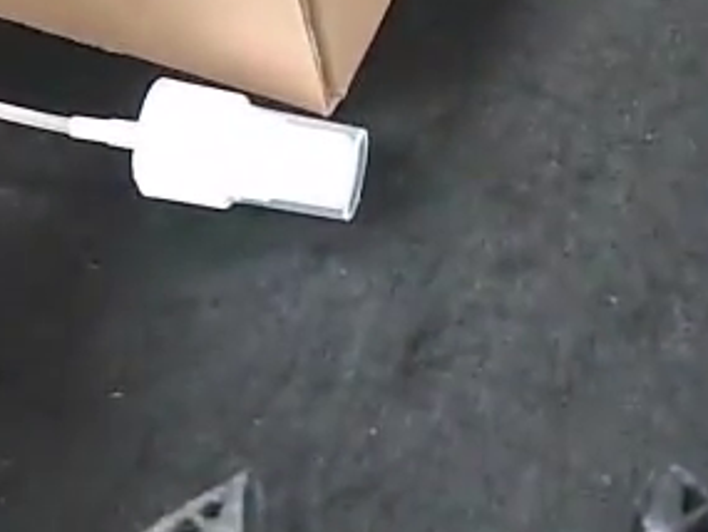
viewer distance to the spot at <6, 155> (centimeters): 25.7
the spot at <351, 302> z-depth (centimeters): 23.2
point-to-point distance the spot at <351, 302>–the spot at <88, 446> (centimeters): 6.2
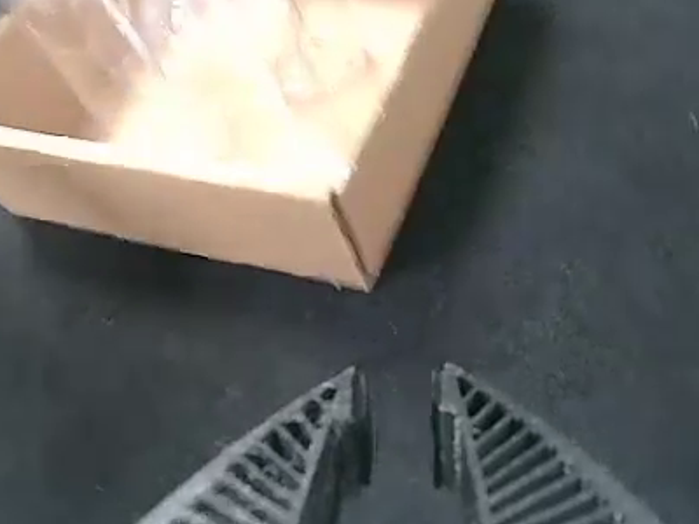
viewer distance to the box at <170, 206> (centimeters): 25.2
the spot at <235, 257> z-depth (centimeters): 26.8
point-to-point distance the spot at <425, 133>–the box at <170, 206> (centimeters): 8.6
